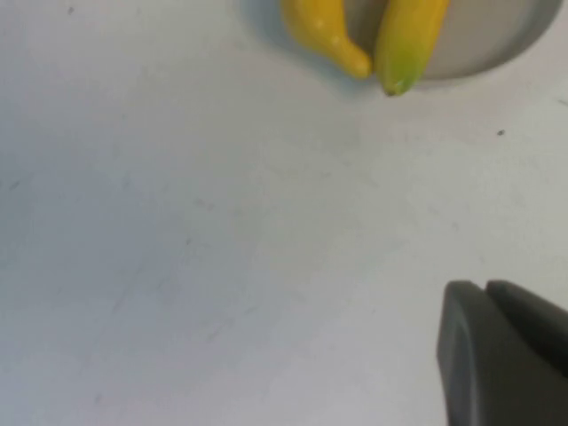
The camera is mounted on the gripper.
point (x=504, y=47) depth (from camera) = 343 mm
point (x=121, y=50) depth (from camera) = 344 mm
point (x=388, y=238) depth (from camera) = 313 mm
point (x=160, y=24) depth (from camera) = 350 mm
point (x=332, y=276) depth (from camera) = 305 mm
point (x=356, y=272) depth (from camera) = 306 mm
